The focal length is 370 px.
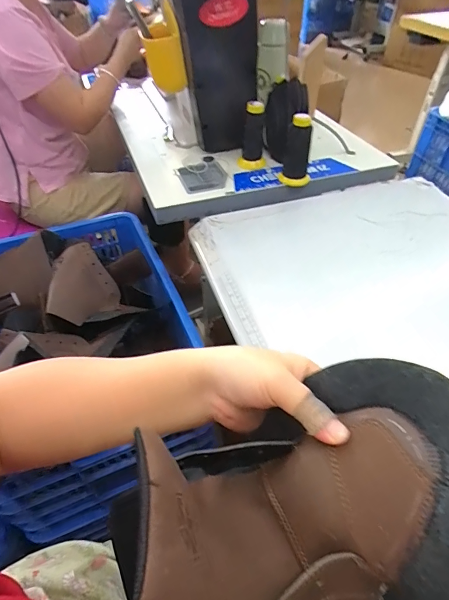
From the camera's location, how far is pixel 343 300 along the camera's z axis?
2.410 ft

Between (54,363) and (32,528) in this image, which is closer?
(54,363)

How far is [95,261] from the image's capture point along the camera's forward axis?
69.4 centimetres

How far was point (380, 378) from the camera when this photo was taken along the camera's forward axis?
24.0 cm

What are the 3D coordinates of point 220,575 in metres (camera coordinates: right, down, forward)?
(-0.002, 0.165, 0.221)

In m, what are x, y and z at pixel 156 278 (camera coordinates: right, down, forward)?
(-0.150, -0.047, 0.819)

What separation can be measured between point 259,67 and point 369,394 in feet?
2.722

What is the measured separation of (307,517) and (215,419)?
92 millimetres

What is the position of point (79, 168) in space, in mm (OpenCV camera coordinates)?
(-410, -372, 1044)

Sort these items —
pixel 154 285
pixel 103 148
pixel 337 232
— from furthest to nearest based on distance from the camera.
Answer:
1. pixel 103 148
2. pixel 154 285
3. pixel 337 232

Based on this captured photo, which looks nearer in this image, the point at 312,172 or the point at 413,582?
the point at 413,582

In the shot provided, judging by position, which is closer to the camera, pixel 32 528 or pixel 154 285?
pixel 32 528

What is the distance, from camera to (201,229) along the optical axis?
663 millimetres

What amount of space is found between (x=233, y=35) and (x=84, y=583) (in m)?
0.833

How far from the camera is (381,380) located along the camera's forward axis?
240 mm

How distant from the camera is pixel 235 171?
0.762 meters

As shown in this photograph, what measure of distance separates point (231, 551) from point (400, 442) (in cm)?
12.5

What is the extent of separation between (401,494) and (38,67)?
37.80 inches

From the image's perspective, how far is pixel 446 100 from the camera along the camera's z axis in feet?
3.995

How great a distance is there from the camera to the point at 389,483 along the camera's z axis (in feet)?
0.699

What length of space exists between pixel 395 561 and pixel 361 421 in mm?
75

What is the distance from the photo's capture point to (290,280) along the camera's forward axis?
73.2cm

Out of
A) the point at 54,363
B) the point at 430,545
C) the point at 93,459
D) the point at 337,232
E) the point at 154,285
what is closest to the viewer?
the point at 430,545
